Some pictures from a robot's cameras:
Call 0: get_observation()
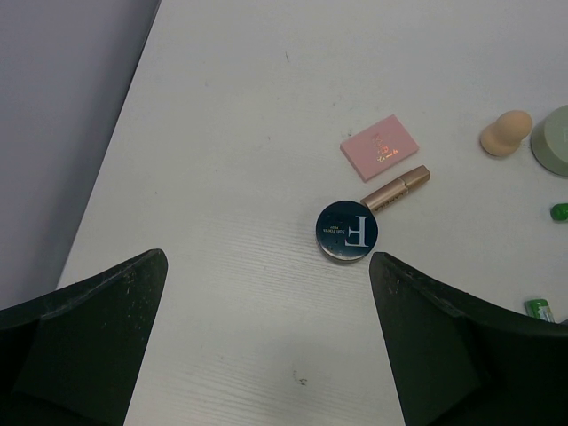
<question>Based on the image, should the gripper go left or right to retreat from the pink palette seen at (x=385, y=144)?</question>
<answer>Left.</answer>
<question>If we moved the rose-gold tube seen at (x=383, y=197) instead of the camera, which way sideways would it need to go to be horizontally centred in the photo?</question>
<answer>Left.</answer>
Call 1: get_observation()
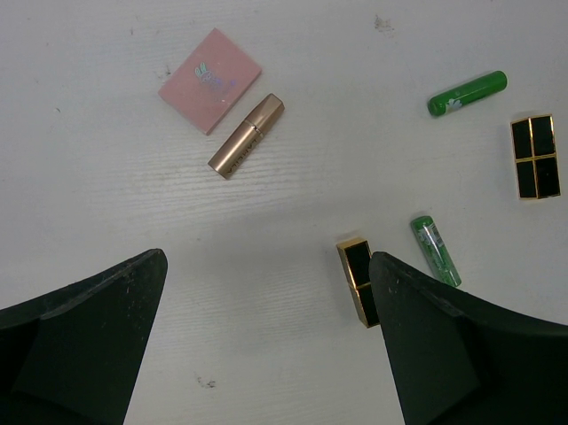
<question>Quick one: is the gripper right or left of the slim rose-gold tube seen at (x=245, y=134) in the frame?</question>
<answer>Right.</answer>
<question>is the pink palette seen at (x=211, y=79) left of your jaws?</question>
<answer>Yes.</answer>
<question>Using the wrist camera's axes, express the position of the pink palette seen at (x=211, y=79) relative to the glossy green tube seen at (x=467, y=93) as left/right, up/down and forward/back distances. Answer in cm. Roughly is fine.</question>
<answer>Left 22 cm, up 1 cm, back 1 cm.</answer>
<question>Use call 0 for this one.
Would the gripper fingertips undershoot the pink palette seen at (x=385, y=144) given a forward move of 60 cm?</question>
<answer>No.</answer>
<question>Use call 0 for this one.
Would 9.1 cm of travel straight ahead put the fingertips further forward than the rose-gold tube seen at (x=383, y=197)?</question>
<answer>No.</answer>
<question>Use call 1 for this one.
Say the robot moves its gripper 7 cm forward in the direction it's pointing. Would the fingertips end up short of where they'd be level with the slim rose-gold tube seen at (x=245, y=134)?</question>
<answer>Yes.</answer>
